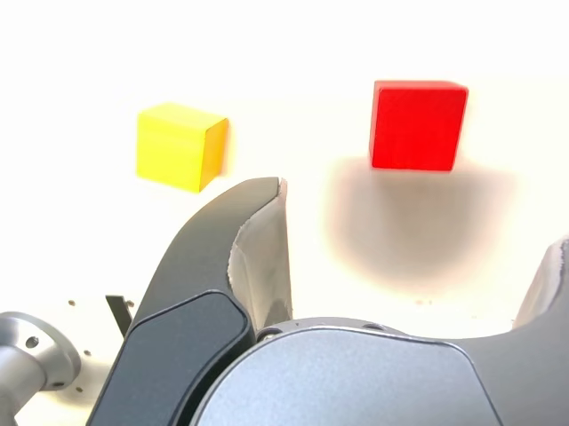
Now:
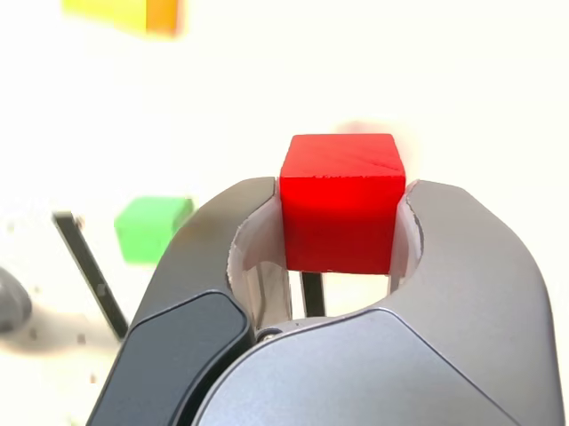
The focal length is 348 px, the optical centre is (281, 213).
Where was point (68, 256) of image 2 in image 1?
[115, 327]
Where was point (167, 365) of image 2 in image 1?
on the gripper
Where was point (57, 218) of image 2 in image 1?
[107, 297]
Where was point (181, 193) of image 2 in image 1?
hidden
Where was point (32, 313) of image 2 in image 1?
[81, 371]
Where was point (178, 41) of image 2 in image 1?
[218, 177]
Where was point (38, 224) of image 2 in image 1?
[94, 302]
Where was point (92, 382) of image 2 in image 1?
out of view
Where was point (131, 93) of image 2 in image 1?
[177, 211]
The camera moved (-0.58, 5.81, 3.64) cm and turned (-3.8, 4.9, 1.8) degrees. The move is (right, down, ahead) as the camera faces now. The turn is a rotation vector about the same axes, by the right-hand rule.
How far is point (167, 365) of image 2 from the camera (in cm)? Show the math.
Match in image 1: it moves with the camera, so can't triangulate
Estimated depth ≈ 6.1 cm
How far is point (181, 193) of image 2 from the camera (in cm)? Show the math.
Match in image 1: hidden, so can't triangulate
Estimated depth ≈ 24.6 cm
